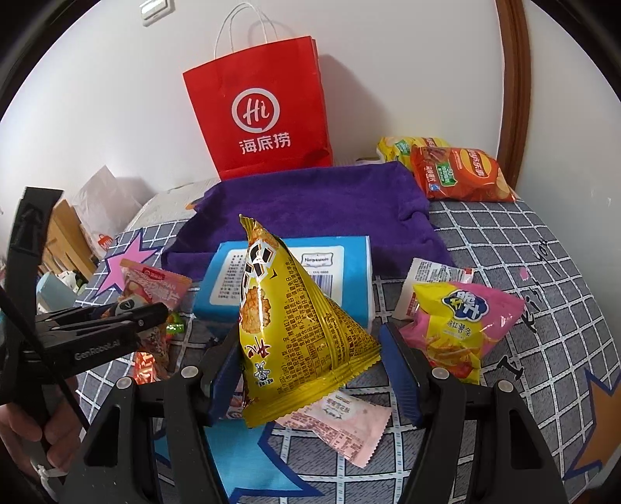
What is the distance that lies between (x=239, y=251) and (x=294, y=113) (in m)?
0.264

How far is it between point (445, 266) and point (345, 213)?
170 mm

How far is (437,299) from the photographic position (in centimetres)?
17.1

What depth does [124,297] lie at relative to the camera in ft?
0.518

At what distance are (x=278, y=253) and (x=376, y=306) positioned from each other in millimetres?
162

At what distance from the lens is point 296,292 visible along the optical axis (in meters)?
0.095

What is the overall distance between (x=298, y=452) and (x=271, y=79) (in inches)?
18.33

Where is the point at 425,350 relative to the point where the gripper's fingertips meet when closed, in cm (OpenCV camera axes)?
(7.8, 2.6, 2.2)

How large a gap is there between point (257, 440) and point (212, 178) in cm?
57.6

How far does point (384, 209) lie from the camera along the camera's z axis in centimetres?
33.5

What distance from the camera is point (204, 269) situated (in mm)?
279

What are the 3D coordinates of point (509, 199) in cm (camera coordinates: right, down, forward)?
(34.5, -11.5, 31.0)

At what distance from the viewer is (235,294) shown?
0.193 m

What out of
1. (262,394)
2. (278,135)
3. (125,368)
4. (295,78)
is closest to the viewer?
(262,394)

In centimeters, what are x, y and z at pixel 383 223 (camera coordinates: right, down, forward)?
(9.2, -5.4, 31.1)

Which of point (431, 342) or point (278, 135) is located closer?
point (431, 342)

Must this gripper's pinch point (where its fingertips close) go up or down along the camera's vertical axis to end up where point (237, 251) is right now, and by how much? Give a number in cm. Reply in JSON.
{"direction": "up", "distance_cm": 4.9}

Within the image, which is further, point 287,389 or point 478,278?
point 478,278

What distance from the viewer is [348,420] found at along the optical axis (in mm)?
145

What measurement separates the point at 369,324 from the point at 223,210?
12.92 inches

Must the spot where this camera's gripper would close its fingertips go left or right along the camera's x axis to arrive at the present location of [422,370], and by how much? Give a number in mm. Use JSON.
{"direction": "right", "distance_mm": 36}

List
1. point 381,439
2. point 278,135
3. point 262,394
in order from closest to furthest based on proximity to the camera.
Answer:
1. point 262,394
2. point 381,439
3. point 278,135

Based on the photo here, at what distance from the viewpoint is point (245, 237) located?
33.3cm

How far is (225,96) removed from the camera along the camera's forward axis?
309 millimetres

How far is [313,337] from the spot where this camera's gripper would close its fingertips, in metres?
0.037

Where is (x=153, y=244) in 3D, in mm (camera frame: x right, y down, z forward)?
(-302, -36, 370)

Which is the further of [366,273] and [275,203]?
[275,203]
